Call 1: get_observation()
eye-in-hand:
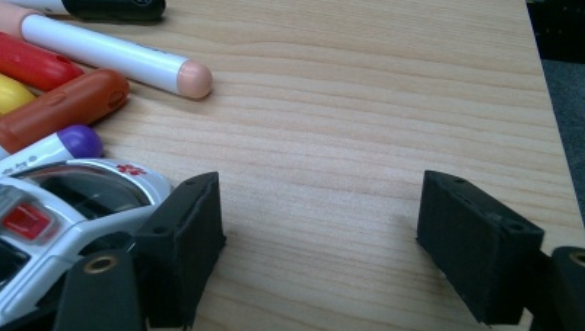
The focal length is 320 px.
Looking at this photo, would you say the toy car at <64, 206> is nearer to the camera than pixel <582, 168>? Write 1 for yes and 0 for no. 1
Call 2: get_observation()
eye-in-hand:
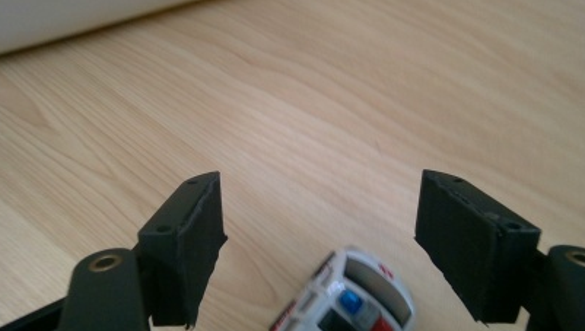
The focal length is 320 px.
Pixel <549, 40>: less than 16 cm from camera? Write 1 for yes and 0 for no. 0
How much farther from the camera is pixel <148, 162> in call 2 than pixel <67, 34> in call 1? 3.1 cm
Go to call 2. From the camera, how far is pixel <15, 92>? 18.1 cm
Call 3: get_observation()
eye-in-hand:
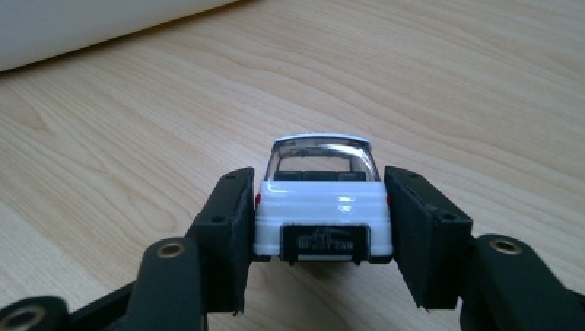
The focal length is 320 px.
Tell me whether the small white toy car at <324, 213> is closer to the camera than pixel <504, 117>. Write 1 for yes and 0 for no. 1
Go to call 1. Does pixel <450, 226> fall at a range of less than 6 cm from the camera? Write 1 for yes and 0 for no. 0
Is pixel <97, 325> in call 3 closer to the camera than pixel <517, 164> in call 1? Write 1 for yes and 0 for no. 1
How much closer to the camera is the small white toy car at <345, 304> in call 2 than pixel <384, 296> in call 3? 2.4 cm
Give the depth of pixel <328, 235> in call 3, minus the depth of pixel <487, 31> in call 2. -16.4 cm
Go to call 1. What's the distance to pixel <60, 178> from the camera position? 8.9 cm
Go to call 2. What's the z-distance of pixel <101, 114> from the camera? 17.9 cm
